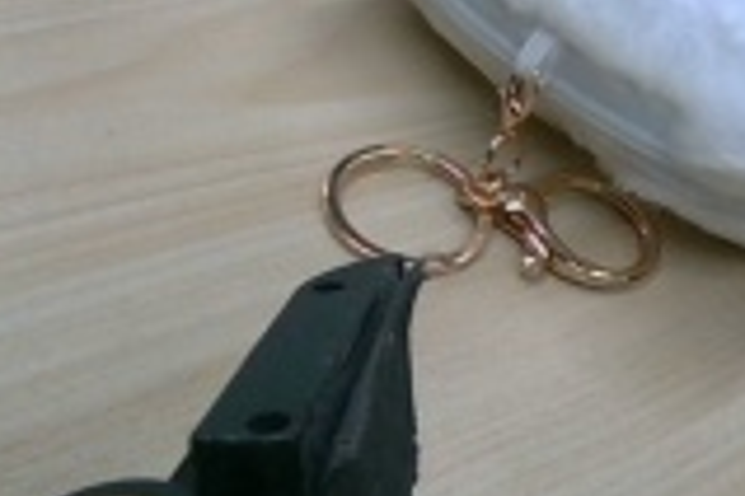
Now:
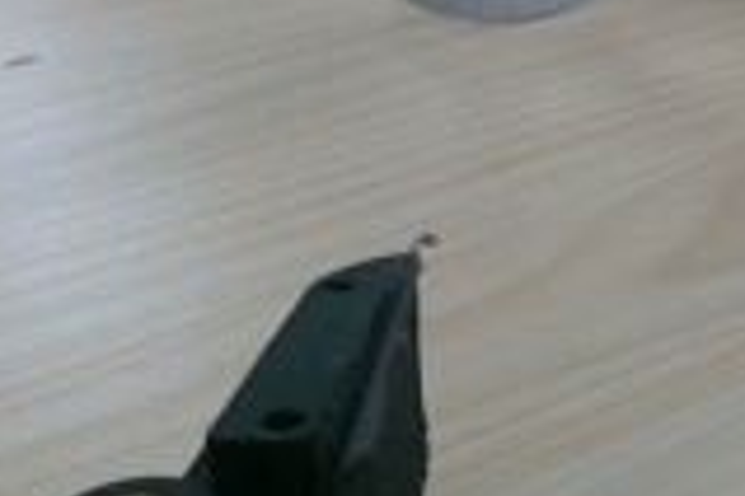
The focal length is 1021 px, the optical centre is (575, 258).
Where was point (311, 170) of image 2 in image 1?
out of view
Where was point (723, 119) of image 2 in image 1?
out of view
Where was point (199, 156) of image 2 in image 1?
out of view
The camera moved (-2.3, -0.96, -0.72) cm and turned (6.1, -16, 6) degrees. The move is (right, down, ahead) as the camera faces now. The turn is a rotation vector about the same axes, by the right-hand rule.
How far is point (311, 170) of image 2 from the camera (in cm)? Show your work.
In image 1: out of view, so can't triangulate
Depth by eye ≈ 22.9 cm
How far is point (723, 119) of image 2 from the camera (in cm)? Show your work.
In image 1: out of view, so can't triangulate
Depth by eye ≈ 25.8 cm
